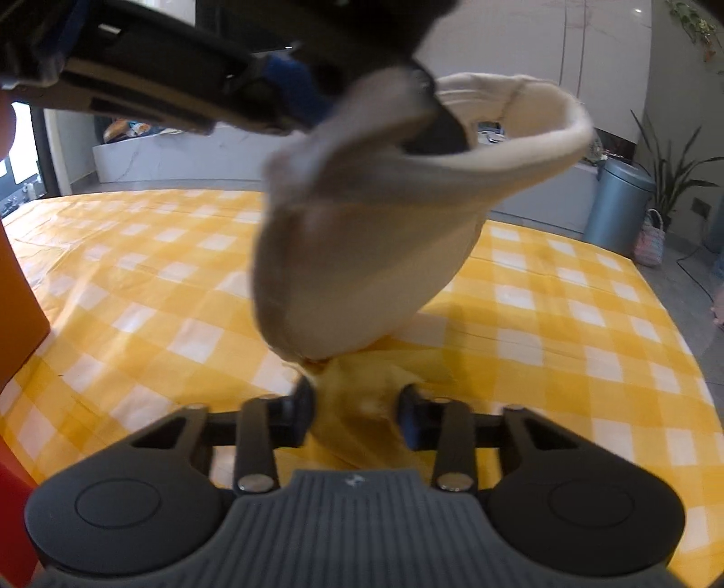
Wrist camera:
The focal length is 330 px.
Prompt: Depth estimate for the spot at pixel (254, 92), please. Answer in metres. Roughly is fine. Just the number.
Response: 0.08

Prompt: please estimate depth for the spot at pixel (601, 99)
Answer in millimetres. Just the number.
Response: 1077

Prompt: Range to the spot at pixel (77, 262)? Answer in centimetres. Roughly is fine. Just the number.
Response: 25

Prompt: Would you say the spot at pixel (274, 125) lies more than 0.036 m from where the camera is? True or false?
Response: true

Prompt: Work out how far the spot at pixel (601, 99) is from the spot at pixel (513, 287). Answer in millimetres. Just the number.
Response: 1657

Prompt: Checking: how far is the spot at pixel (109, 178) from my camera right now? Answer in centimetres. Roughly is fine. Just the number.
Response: 185

